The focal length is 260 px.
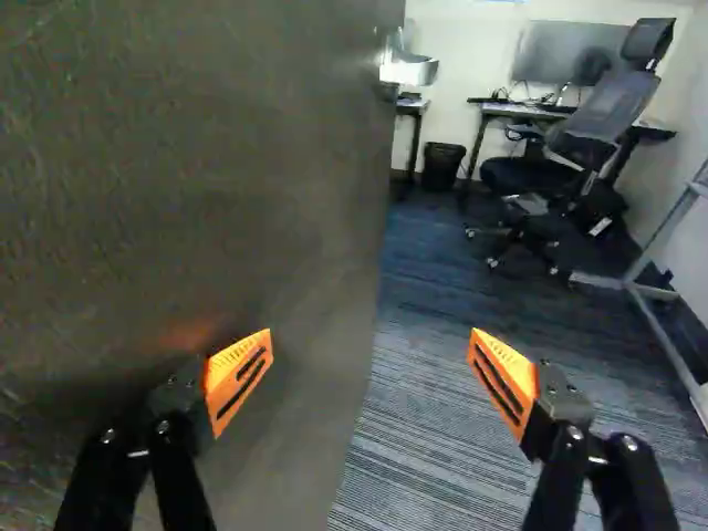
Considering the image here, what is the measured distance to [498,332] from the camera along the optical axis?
126.8cm

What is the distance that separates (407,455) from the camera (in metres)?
0.868

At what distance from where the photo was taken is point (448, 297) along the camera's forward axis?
145.4 centimetres

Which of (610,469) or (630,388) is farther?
(630,388)

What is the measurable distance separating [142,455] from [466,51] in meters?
2.869

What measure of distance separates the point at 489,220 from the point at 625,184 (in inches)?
43.33

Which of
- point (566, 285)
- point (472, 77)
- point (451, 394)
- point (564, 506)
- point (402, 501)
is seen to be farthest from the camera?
point (472, 77)

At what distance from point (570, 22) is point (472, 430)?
262.4 centimetres

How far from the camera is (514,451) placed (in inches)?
34.57

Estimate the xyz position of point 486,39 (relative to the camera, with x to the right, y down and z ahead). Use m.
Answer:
(0.953, -1.828, 1.987)

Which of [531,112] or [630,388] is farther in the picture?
[531,112]

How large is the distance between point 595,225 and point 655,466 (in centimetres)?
251.0

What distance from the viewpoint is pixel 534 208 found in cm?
150.7

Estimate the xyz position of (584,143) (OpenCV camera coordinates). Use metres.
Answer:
(1.074, -0.644, 1.249)

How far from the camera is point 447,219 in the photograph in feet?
7.091

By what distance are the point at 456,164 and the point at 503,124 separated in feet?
1.568

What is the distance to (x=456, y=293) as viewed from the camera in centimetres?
147.6

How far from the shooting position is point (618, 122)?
1231 mm

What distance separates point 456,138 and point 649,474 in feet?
9.386

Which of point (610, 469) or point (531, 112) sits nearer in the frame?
point (610, 469)

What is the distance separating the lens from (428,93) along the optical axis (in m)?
2.349

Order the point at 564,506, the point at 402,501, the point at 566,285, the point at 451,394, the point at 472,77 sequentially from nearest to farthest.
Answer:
the point at 564,506
the point at 402,501
the point at 451,394
the point at 566,285
the point at 472,77

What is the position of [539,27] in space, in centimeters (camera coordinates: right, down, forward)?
(123.5, -174.1, 177.5)
